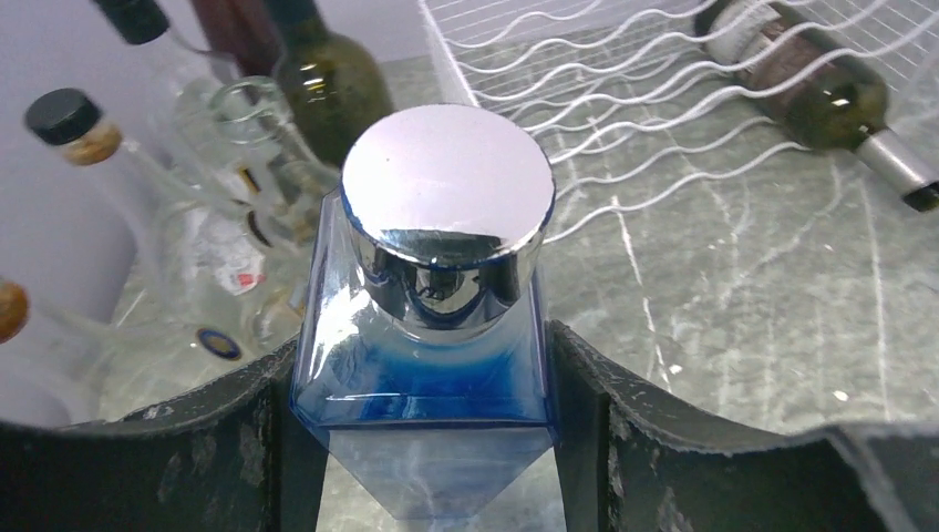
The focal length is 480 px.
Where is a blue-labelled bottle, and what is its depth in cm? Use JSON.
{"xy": [422, 394], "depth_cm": 9.5}
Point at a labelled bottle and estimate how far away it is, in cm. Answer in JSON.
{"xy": [219, 285], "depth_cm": 28.9}
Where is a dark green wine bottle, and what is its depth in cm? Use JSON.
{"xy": [829, 110], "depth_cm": 40.5}
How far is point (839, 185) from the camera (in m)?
0.431
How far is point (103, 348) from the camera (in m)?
0.221
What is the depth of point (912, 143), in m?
0.445
